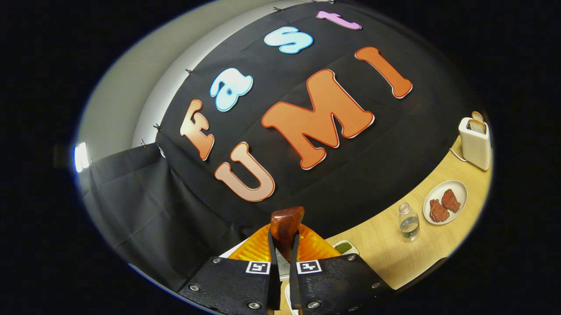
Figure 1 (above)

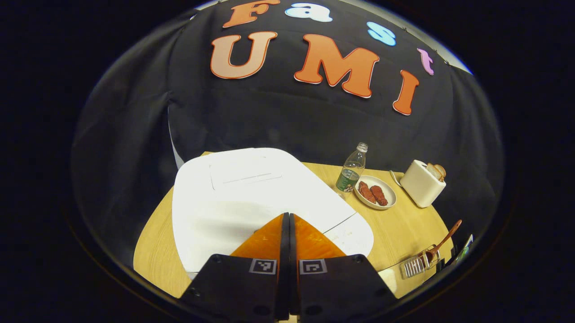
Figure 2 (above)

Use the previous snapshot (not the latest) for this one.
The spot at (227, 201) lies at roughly 0.76 meters from the camera.
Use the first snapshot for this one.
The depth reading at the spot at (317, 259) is 0.07 meters.
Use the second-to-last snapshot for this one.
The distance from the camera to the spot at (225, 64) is 0.51 meters.
